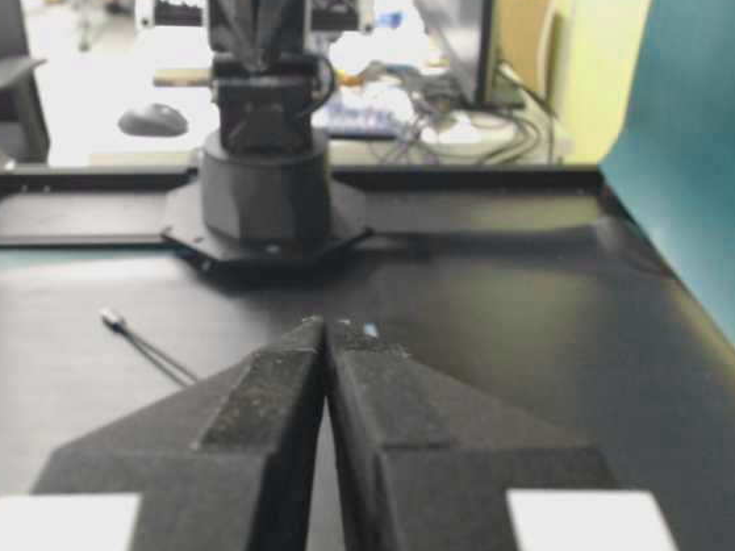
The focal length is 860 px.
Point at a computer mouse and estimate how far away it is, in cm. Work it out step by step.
Position in the image: (153, 120)
Endpoints: (120, 120), (186, 120)
Span in the image = 186 - 120 = 66 px
Actual span ≈ 9.0 cm
Depth = focal length · actual span / span in the image = 860 · 9.0 / 66 = 117.3 cm
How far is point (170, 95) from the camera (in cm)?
134.1
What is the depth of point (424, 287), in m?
0.696
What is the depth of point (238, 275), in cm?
71.0
